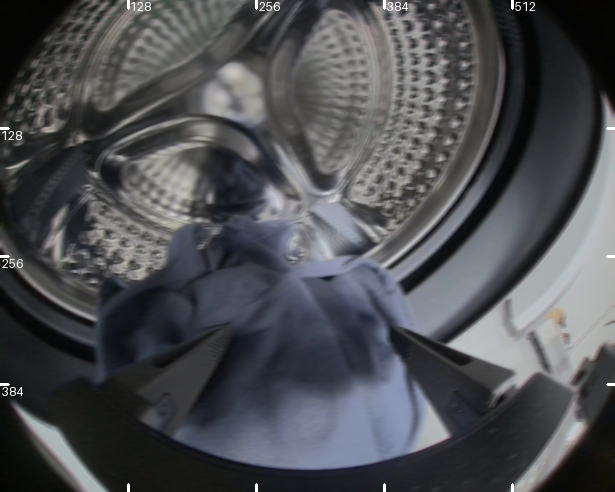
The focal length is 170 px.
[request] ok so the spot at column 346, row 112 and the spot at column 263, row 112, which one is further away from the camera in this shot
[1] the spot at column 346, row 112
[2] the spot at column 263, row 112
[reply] 1
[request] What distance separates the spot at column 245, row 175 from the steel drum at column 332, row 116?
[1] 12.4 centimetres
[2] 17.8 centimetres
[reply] 2
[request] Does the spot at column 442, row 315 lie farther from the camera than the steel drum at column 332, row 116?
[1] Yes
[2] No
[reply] 2
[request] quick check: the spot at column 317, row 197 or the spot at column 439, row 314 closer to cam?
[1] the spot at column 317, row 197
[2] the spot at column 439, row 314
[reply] 2
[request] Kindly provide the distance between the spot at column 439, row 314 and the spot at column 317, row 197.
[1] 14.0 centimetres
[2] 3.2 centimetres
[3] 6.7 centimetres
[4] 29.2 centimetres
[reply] 4
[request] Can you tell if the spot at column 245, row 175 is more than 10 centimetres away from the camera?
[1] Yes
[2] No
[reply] 1
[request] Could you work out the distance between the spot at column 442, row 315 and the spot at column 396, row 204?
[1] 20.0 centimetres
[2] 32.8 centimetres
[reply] 1
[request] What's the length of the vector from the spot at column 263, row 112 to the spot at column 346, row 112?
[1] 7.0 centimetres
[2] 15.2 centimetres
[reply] 2
